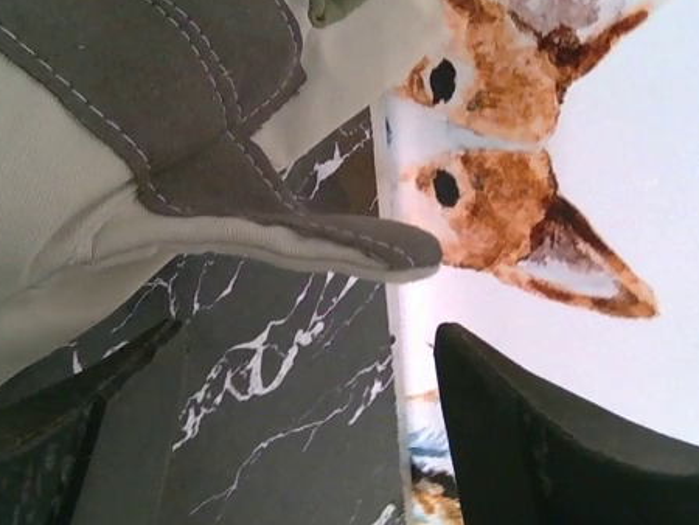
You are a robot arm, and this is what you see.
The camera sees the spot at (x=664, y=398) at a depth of 26.2 centimeters.
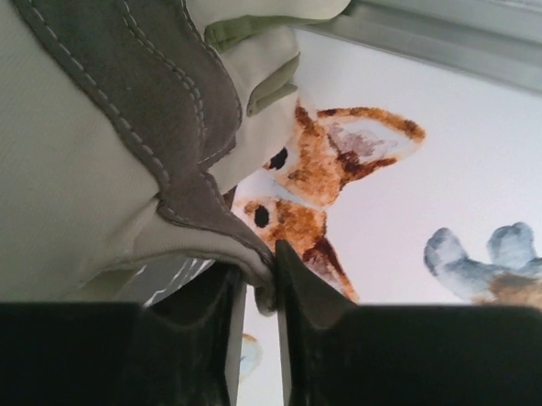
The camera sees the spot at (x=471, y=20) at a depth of 16.9 centimeters.
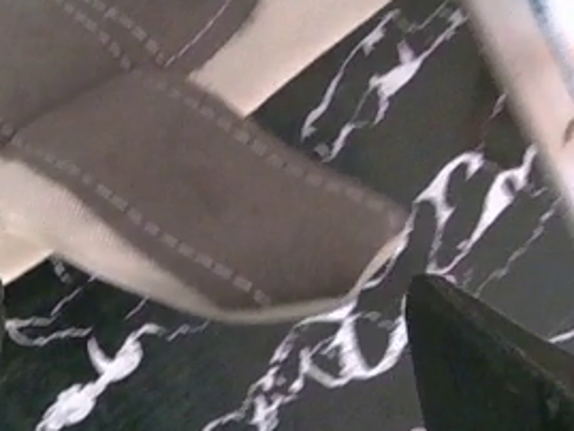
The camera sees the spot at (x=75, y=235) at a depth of 14.4 centimeters.
